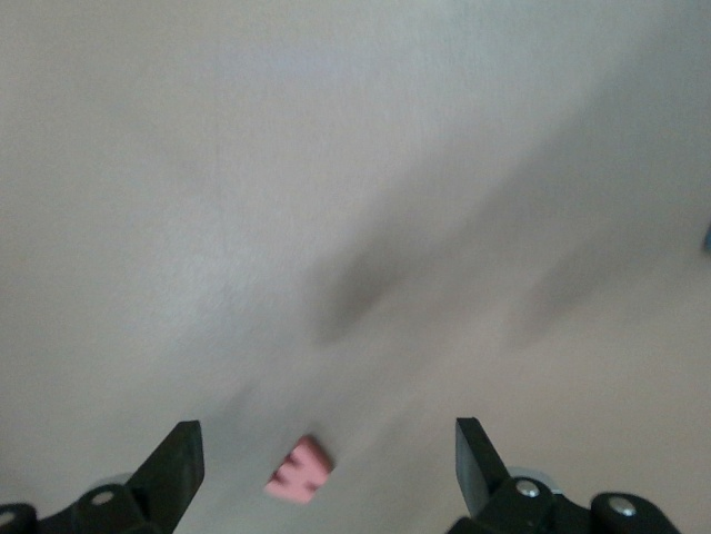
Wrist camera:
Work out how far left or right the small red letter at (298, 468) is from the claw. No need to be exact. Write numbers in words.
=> Left by two centimetres
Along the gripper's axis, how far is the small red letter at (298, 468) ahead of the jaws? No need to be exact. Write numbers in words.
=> Five centimetres
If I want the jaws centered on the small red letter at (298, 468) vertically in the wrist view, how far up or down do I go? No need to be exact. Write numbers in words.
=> Down by five centimetres
